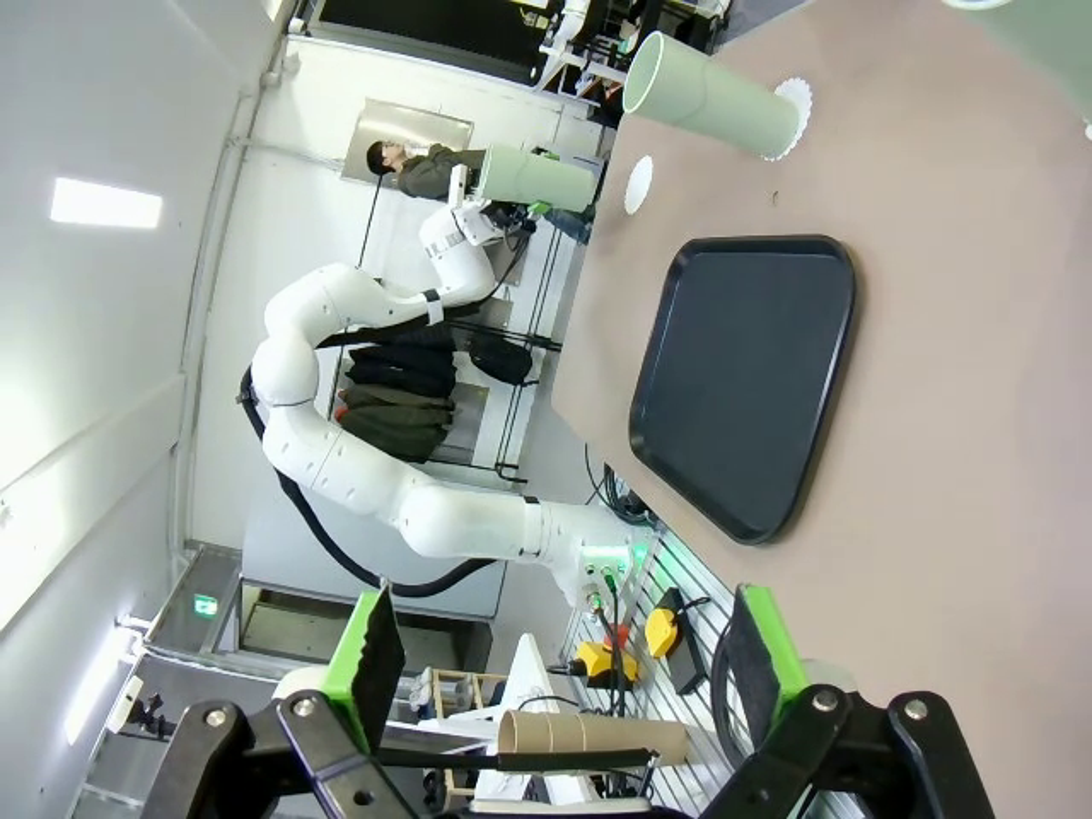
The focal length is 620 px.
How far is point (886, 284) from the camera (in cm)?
39.6
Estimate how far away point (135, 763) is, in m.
2.682
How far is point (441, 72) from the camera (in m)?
3.918
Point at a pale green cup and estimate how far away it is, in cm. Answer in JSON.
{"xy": [676, 86], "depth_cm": 47.9}
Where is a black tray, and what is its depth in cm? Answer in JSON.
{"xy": [737, 379], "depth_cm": 56.8}
